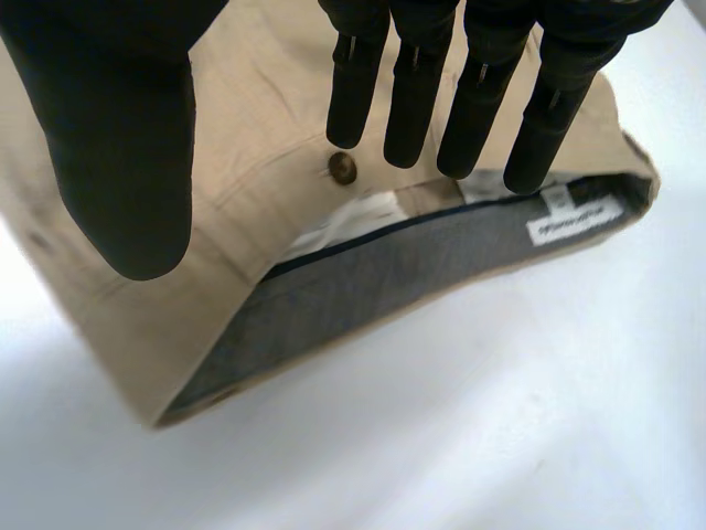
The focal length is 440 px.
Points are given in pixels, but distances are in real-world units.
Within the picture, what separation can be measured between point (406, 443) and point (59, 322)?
6.42 inches

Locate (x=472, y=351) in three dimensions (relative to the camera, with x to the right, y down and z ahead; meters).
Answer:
(0.069, 0.050, 0.242)

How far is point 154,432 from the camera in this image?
6.88 inches

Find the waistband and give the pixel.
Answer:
(419, 277)

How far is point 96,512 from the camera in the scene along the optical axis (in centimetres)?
16.0

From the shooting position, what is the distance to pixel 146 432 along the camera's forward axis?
17.4 cm

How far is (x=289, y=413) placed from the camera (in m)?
0.196

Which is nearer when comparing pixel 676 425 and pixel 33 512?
pixel 33 512

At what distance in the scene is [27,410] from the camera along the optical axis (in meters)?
0.163

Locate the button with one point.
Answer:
(343, 166)

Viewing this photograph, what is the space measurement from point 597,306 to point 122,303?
28.5 centimetres

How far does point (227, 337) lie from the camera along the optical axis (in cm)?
19.4

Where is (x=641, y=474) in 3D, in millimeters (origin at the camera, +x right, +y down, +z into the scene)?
(177, 129, 261)

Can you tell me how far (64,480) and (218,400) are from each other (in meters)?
0.061

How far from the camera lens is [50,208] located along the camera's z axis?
7.24 inches

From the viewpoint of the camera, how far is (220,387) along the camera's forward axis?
18.8 cm

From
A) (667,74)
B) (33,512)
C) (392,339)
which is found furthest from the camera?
(667,74)

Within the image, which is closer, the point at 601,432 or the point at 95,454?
the point at 95,454

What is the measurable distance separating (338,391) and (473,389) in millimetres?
78
